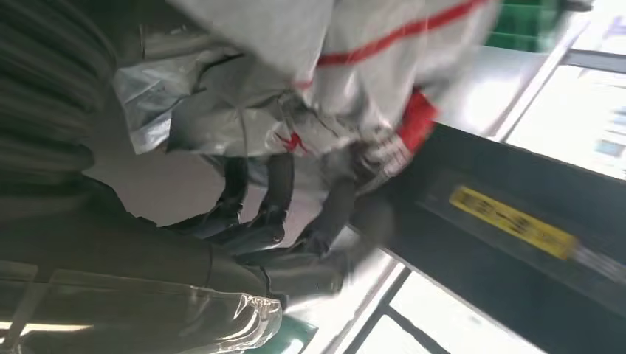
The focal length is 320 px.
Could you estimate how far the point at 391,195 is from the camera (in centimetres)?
34.1
